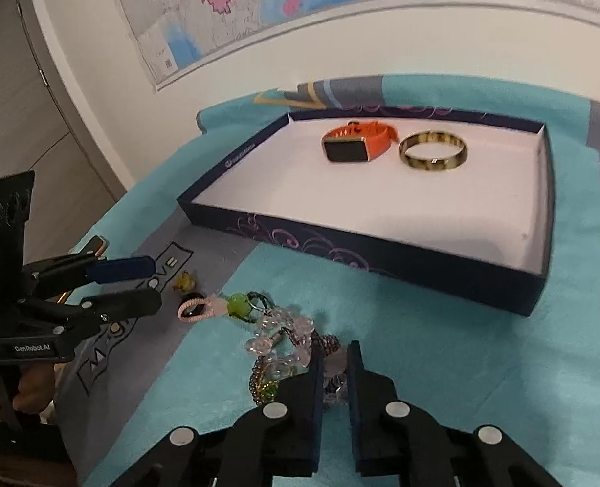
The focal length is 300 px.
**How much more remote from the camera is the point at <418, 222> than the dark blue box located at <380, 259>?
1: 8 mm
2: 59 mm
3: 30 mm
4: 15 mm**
3: 30 mm

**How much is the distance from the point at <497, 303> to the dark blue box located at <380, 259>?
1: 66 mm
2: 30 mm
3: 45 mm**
1: 66 mm

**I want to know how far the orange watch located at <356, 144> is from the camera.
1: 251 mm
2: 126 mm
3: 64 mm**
1: 251 mm

